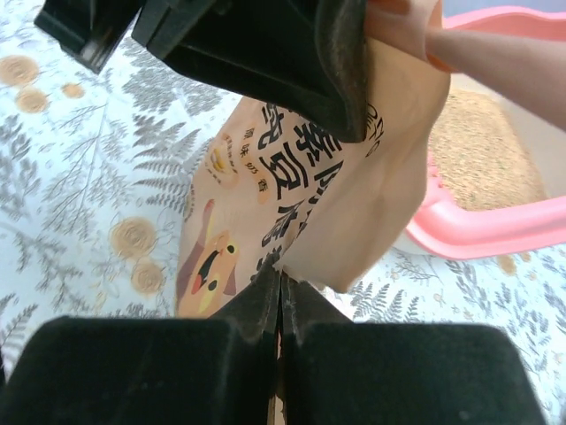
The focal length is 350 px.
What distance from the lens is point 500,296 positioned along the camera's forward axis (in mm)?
419

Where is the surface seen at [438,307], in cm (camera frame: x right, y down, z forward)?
(17.4, 10.2, 38.8)

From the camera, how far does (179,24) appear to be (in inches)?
3.09

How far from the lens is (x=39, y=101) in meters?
0.345

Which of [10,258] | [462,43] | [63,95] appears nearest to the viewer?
[462,43]

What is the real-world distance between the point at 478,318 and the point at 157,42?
43.4 cm

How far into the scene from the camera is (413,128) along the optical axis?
3.62 inches

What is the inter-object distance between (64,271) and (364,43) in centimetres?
30.6

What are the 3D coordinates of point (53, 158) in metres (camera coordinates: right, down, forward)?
(-0.220, -0.056, 0.329)

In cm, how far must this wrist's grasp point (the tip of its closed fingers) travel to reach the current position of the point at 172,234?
21.3

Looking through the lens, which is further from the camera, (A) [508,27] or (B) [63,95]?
(A) [508,27]

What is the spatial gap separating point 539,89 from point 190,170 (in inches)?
13.22

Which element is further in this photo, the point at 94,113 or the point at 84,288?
the point at 94,113

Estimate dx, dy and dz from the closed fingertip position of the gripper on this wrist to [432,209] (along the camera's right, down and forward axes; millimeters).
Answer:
(134, -25, 158)

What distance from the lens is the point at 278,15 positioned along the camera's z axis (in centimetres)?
8.6

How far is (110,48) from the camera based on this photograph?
90 millimetres

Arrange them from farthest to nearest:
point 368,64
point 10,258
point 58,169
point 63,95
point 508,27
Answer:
point 508,27 > point 63,95 > point 58,169 > point 10,258 > point 368,64

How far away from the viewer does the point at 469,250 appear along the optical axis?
1.055 ft

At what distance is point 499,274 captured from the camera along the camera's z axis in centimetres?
43.1

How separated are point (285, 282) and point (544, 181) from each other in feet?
1.827

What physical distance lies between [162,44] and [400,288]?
0.356 metres

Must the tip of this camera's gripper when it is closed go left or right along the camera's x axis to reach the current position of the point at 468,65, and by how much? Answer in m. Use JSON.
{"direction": "right", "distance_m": 0.039}

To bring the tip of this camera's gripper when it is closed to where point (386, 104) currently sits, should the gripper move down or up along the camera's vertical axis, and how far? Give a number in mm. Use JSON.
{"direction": "up", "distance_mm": 51}

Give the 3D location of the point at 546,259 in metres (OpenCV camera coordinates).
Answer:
(0.354, 0.058, 0.463)

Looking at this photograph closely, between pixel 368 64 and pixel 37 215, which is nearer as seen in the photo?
pixel 368 64

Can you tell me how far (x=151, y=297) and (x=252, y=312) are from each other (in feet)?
0.836

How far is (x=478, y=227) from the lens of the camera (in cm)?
31.1
